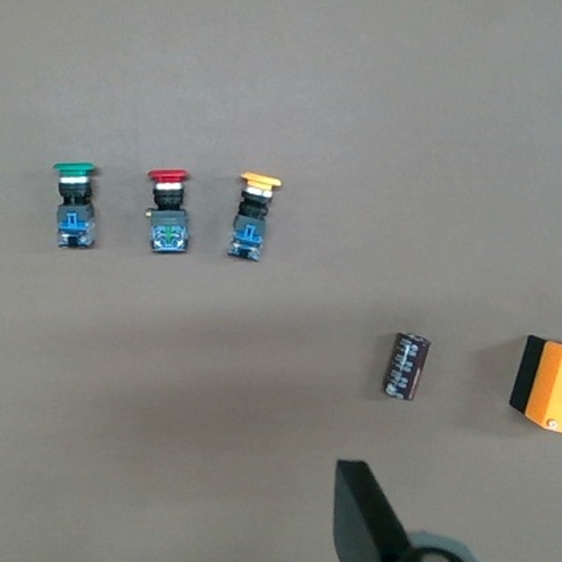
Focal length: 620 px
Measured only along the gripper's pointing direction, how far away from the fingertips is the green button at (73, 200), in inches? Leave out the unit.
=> 16.9
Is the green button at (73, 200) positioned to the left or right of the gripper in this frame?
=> left
